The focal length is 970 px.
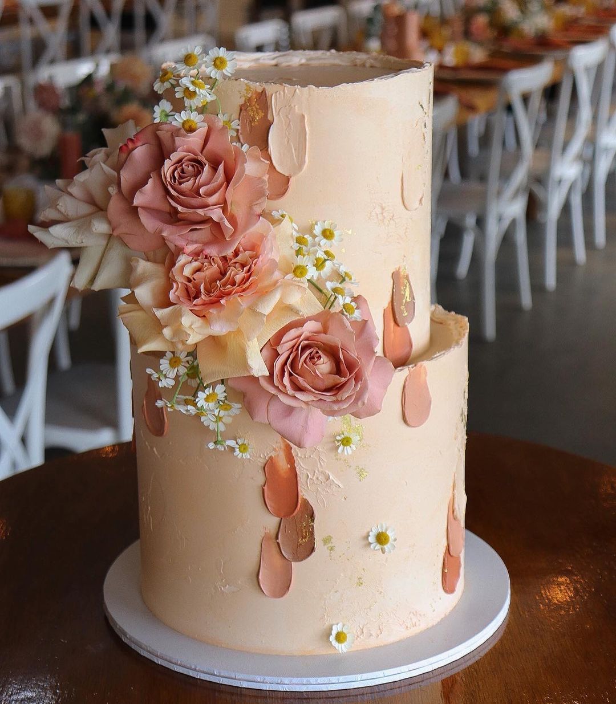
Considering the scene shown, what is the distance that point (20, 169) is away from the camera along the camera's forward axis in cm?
252

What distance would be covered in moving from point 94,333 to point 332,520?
9.44 ft

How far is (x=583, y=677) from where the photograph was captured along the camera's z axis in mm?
821

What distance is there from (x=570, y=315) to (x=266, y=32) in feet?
6.52

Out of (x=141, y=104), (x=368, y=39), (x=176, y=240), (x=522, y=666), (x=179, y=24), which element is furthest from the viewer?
(x=179, y=24)

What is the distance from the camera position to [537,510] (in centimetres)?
108

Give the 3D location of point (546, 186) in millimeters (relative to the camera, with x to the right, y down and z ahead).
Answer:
(989, -688, 4039)

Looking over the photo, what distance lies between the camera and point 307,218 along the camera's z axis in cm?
78

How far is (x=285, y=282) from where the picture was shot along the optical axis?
72cm

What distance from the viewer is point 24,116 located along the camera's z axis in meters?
2.50

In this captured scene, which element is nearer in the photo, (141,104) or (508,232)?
(141,104)

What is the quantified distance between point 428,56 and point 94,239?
3.60m

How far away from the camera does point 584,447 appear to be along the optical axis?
8.99 ft

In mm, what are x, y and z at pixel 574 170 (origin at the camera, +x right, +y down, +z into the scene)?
(1140, -778, 4168)

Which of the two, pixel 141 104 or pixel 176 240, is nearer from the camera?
pixel 176 240

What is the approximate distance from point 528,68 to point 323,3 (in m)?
4.91

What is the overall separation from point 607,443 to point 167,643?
2.13 meters

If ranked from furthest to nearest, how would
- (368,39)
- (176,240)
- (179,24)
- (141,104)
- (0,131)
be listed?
1. (179,24)
2. (368,39)
3. (0,131)
4. (141,104)
5. (176,240)

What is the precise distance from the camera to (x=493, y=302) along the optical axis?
3617 mm

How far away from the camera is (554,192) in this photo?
13.3ft

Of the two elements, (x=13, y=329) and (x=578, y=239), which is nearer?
(x=13, y=329)

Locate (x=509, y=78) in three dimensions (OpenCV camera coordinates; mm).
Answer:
(679, -921, 3285)

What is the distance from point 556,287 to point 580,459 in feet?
9.80
